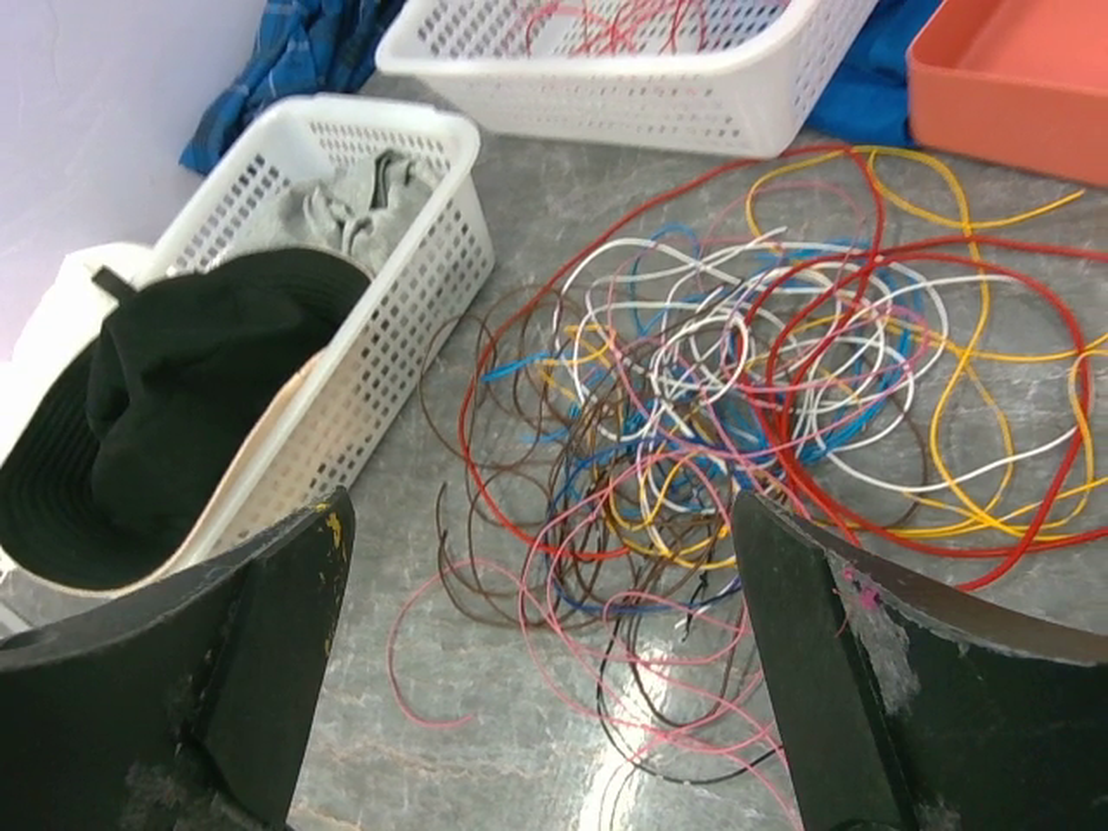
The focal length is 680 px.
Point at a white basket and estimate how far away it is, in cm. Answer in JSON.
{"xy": [740, 96], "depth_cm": 34.6}
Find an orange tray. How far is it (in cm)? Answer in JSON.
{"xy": [1036, 44], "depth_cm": 37.9}
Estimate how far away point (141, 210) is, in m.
0.74
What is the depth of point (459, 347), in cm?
48.1
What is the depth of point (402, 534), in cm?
43.2
